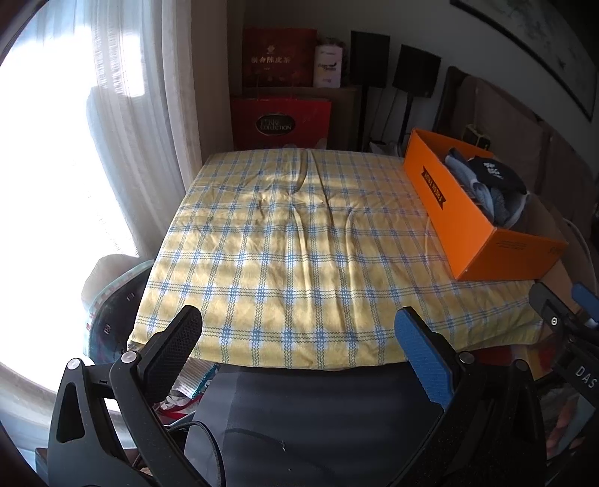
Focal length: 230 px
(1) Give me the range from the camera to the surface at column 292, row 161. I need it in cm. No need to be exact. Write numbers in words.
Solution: forty centimetres
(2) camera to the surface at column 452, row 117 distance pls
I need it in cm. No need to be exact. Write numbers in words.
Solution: eighty centimetres
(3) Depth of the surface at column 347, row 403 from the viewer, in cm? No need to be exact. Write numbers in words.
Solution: seventeen centimetres
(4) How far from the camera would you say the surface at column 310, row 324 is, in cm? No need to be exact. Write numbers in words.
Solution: twenty centimetres
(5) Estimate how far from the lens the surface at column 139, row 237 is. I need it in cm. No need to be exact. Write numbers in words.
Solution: forty-one centimetres
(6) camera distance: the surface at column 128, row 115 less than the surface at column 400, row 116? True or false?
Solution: true
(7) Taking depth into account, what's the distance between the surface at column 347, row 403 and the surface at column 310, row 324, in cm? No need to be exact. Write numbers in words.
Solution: eight centimetres
